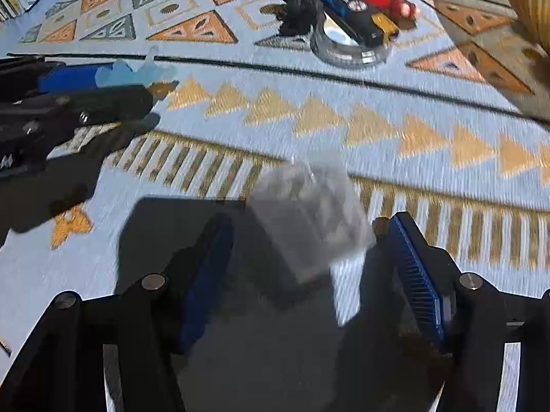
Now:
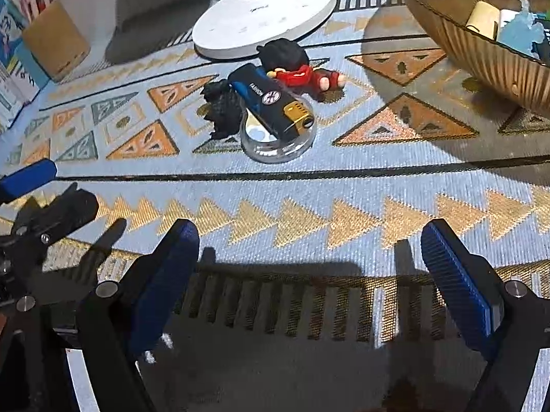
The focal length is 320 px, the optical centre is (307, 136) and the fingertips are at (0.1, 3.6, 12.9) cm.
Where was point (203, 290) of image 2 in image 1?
[258, 174]
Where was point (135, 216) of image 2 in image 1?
[178, 95]
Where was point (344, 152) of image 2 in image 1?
[416, 74]
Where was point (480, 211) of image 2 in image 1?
[534, 157]
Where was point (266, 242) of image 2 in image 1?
[334, 139]
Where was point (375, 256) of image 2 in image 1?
[443, 171]
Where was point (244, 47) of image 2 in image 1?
out of view
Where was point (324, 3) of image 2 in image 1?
out of view
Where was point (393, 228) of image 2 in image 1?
[460, 151]
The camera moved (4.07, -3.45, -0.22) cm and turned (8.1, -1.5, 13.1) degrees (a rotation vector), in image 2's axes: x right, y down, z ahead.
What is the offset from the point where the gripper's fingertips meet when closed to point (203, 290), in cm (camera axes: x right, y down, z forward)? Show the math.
Same point in image 1: (258, 174)
Lens distortion: too large to triangulate
Estimated depth ≈ 14.5 cm
Right of the camera ≈ -5.4 cm
Down from the camera ≈ 7.9 cm
Offset = (right, down, depth) − fingertips = (-5.4, 7.9, 14.5) − (0.1, 3.6, 12.9) = (-5.5, 4.3, 1.6) cm
Is that point where the fingertips would close? no
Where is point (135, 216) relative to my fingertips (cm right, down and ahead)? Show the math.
Same point in image 1: (178, 95)
Lens distortion: too large to triangulate
Estimated depth ≈ 18.9 cm
Right of the camera ≈ -11.6 cm
Down from the camera ≈ 5.4 cm
Offset = (right, down, depth) − fingertips = (-11.6, 5.4, 18.9) − (0.1, 3.6, 12.9) = (-11.7, 1.8, 6.0) cm
Is that point where the fingertips would close? no
